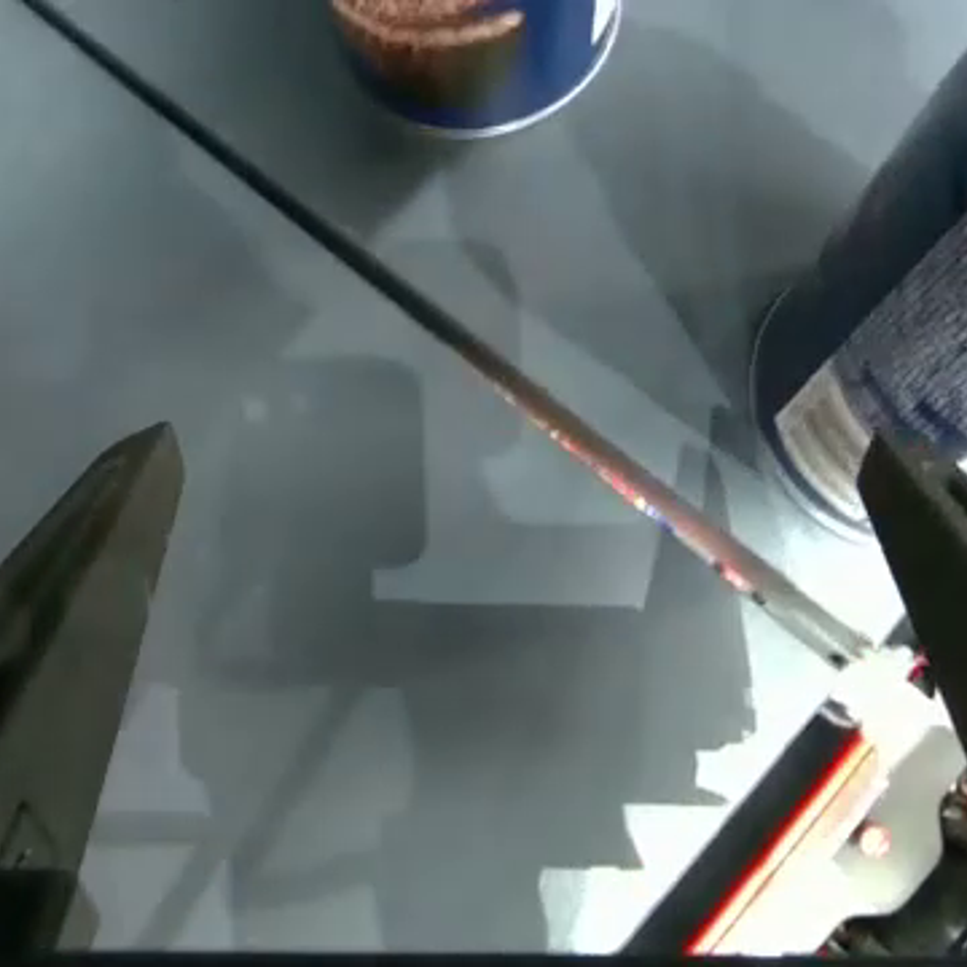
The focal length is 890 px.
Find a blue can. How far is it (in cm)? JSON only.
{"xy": [471, 65], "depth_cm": 17.6}
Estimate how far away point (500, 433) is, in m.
0.191
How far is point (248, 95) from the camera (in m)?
0.212
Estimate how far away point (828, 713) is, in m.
0.175
